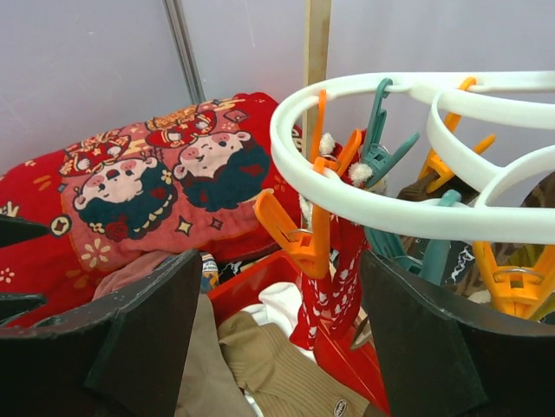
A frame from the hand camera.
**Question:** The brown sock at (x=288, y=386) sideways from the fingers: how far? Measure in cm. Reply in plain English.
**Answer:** The left/right displacement of the brown sock at (x=288, y=386) relative to the tool tip is 1.2 centimetres to the right.

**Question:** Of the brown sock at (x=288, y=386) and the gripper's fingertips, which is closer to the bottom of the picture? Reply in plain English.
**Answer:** The brown sock at (x=288, y=386) is nearer the bottom of the picture than the gripper's fingertips.

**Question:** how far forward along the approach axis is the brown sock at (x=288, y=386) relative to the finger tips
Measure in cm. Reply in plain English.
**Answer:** The approach depth from the fingertips to the brown sock at (x=288, y=386) is about 4.0 centimetres.

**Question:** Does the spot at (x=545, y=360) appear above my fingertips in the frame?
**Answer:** No.

